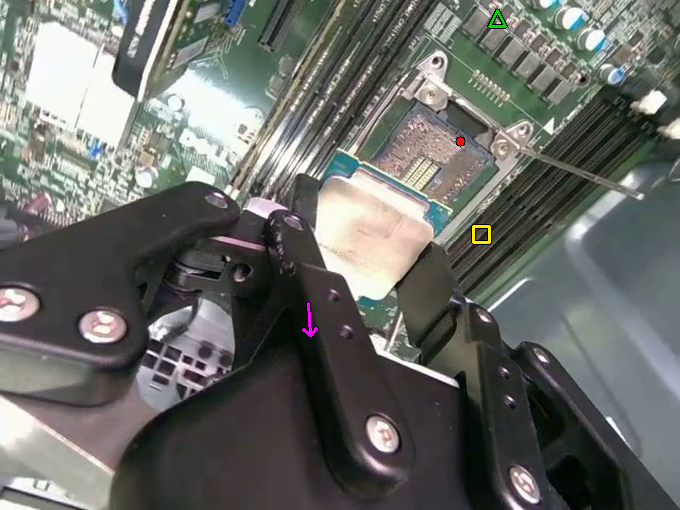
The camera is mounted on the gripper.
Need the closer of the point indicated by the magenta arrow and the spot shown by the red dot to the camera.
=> the point indicated by the magenta arrow
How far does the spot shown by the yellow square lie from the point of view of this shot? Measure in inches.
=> 9.5 inches
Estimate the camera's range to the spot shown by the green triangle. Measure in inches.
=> 7.1 inches
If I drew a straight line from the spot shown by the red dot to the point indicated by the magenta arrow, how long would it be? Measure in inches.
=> 6.5 inches
